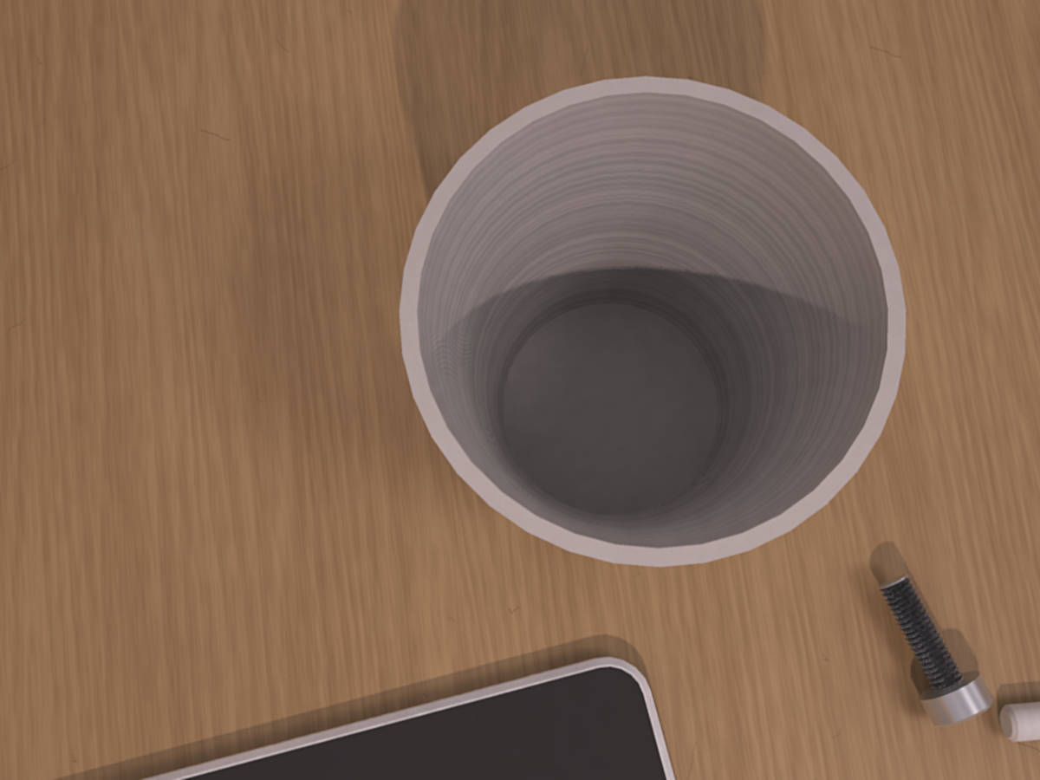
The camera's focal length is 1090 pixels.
depth from camera for the cup located at column 653, row 321
(Unit: mm) Digits only. -> 279
how far between the surface at column 577, row 160 and the bolt located at column 935, row 659
(Unit: mm) Digits only. -> 144
what's the real distance the surface at column 425, row 291 to the cup located at column 653, row 321
(Unit: mm) Digits only. -> 102
Does the camera see the bolt located at column 935, row 659 from a shorter distance than the surface at column 577, row 160? Answer yes or no. -> no
farther from camera: the surface at column 926, row 204 than the surface at column 525, row 222? Answer yes or no. -> yes
Tell which is farther away: the surface at column 425, row 291 or the surface at column 259, row 422. -> surface at column 259, row 422
